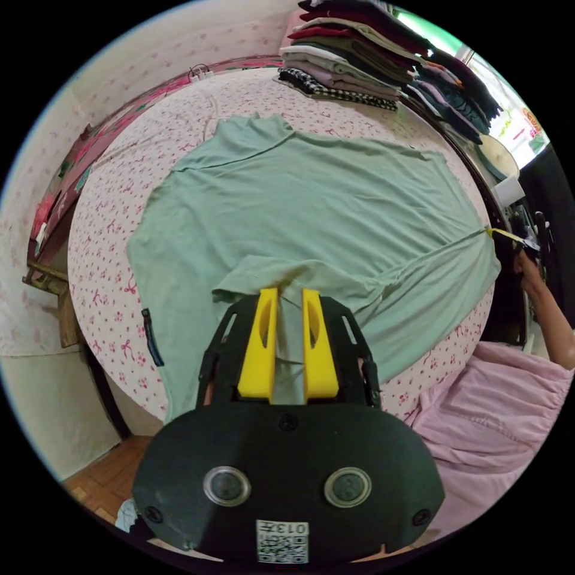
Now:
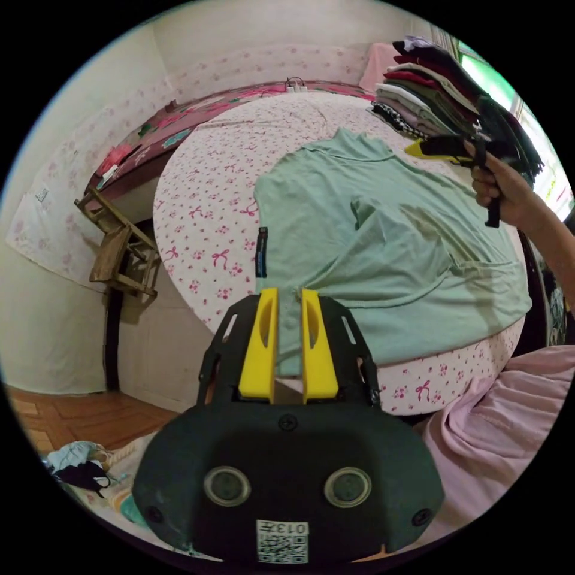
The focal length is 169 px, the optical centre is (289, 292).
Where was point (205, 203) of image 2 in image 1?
[99, 285]
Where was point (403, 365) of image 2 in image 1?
hidden
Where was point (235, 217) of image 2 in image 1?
[122, 299]
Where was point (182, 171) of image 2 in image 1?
[80, 240]
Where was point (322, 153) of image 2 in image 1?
[193, 169]
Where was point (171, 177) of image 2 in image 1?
[74, 248]
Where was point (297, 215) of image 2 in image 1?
[168, 283]
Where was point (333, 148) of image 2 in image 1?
[209, 155]
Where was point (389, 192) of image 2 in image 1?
[282, 197]
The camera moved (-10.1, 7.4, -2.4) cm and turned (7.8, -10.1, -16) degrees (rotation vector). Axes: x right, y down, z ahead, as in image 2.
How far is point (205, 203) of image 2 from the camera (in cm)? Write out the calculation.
Match in image 1: (99, 285)
Lens distortion: too large to triangulate
Estimated depth: about 21.1 cm
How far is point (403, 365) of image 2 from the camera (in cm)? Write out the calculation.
Match in image 1: hidden, so can't triangulate
Estimated depth: about 14.1 cm
